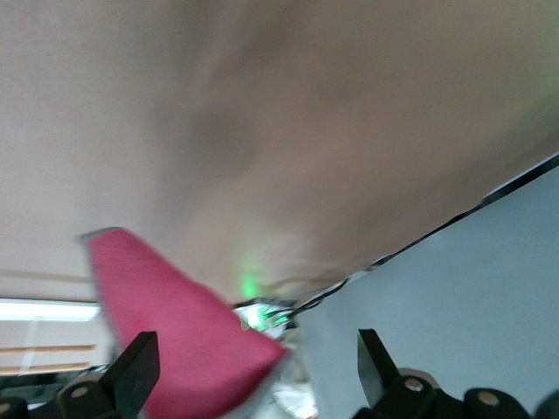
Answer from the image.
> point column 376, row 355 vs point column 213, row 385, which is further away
I think point column 213, row 385.
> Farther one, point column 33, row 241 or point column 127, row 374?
Looks like point column 33, row 241.
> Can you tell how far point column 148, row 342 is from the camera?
It's roughly 13.7 cm from the lens.
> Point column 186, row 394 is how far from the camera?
22.8 cm.
